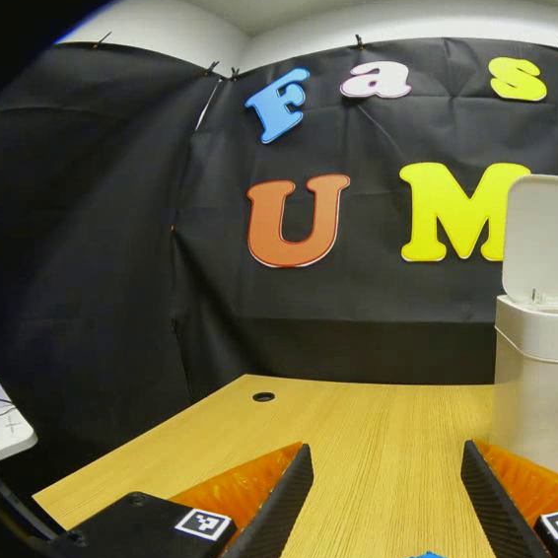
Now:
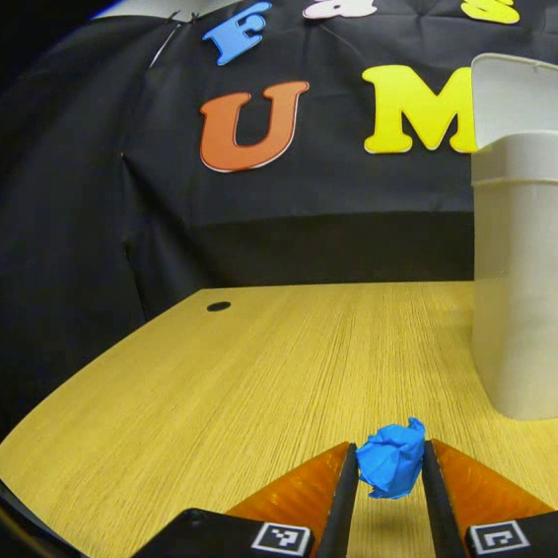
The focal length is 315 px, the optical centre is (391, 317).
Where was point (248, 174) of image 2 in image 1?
[294, 271]
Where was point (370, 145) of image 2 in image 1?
[406, 253]
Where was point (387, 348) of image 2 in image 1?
[415, 454]
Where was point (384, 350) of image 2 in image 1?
[412, 456]
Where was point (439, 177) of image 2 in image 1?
[469, 287]
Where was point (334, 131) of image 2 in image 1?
[374, 234]
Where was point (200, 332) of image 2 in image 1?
[245, 421]
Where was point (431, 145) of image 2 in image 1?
[463, 253]
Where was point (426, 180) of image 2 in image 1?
[458, 290]
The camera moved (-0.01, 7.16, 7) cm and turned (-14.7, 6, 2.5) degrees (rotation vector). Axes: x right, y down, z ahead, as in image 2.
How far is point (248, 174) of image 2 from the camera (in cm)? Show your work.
Same point in image 1: (294, 271)
Lens distortion: too large to triangulate
Depth by eye ≈ 58.8 cm
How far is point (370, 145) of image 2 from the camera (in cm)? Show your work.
Same point in image 1: (406, 253)
Lens distortion: too large to triangulate
Depth by eye ≈ 59.2 cm
